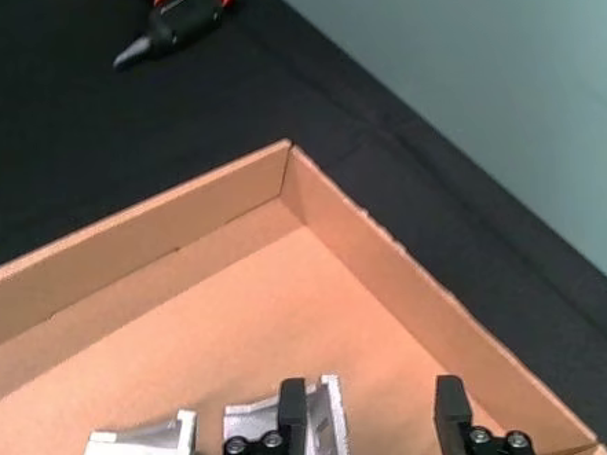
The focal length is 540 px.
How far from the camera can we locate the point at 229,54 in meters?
0.38

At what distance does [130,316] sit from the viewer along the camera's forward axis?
246mm

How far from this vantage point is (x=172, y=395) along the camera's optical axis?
23.0 centimetres

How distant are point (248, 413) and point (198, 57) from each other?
9.63 inches

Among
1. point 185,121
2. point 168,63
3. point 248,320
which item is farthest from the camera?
point 168,63

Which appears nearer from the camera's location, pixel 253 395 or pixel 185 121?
pixel 253 395

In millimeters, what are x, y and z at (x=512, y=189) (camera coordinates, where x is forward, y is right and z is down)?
(674, 266, -49)

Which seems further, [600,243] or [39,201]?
[600,243]

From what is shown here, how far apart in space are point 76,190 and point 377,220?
0.536 ft

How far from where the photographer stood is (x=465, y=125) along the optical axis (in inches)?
27.10

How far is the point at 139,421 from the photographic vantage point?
0.723 ft

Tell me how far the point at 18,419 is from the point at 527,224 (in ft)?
0.94

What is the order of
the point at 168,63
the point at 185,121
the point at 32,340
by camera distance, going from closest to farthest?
1. the point at 32,340
2. the point at 185,121
3. the point at 168,63

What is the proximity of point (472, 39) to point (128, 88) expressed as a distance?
442 mm

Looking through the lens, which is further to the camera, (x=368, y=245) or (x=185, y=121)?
(x=185, y=121)

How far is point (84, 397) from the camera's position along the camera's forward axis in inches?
8.73

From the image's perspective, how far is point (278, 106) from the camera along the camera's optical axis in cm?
35.5

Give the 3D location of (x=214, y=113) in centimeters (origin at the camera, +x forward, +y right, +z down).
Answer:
(33.8, -5.5, -7.1)

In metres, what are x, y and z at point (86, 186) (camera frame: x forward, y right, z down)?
(0.287, -0.113, -0.022)

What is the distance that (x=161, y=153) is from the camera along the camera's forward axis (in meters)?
0.31

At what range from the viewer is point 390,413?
0.801 feet

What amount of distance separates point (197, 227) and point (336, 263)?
2.91 inches

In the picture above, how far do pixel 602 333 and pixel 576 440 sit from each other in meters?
0.10
